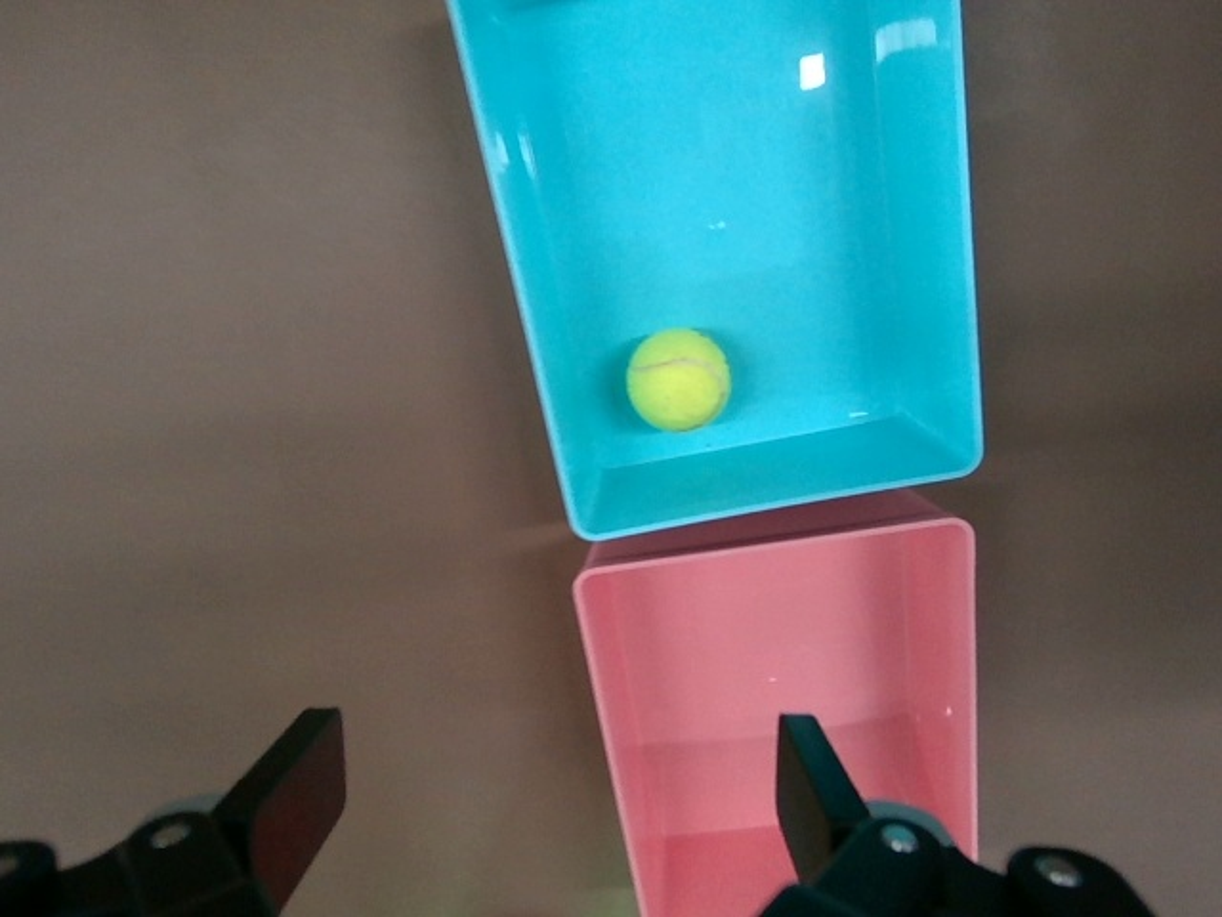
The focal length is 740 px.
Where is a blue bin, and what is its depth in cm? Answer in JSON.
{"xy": [739, 170], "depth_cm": 46.8}
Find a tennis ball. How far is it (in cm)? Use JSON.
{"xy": [676, 367], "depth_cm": 45.2}
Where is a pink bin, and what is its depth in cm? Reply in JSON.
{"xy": [825, 610], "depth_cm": 56.6}
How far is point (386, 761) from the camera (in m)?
0.621
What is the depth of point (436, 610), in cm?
57.4
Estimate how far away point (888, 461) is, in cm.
45.4
